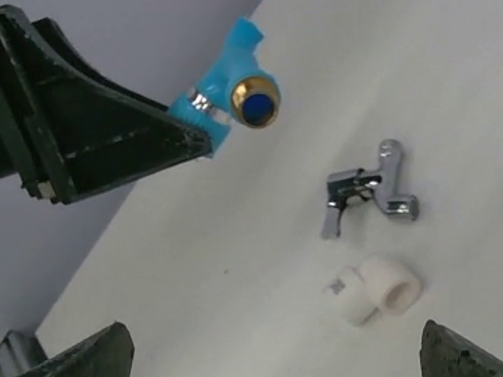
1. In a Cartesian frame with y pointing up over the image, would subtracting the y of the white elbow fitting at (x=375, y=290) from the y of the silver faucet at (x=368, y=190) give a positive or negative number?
positive
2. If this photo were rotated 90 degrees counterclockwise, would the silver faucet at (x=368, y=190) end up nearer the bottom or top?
top
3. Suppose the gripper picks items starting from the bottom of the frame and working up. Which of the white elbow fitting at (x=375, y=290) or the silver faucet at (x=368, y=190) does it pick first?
the white elbow fitting
